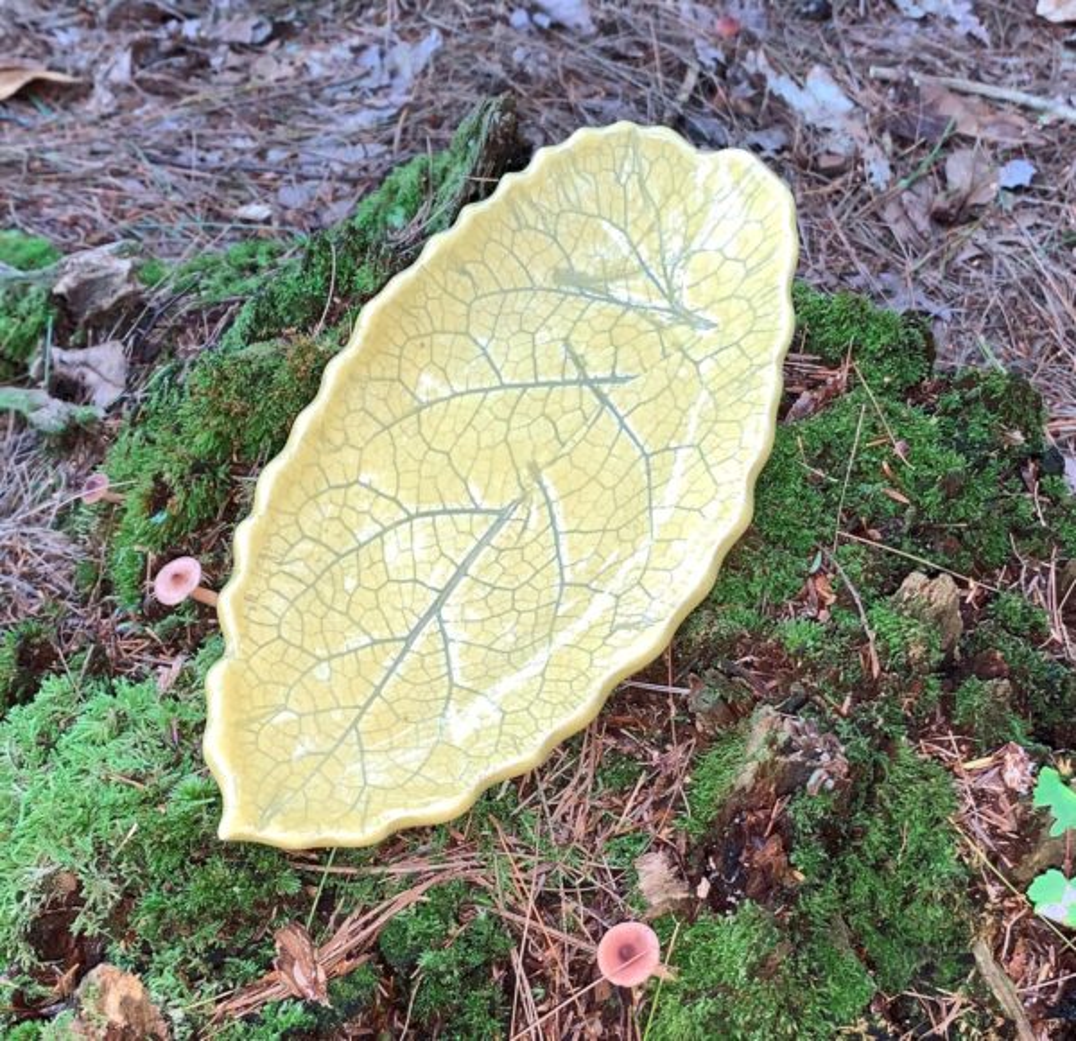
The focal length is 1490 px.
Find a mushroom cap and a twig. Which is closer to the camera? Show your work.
Mushroom cap: at (628, 953), depth ≈ 35.8 cm
Twig: at (919, 560), depth ≈ 41.5 cm
Depths: 35.8 < 41.5
Closer: mushroom cap
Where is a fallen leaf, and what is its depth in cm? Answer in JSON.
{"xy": [829, 117], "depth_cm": 58.7}
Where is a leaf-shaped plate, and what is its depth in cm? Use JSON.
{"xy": [501, 490], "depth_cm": 40.2}
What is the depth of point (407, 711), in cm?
37.2
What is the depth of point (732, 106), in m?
0.59
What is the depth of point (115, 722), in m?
0.40
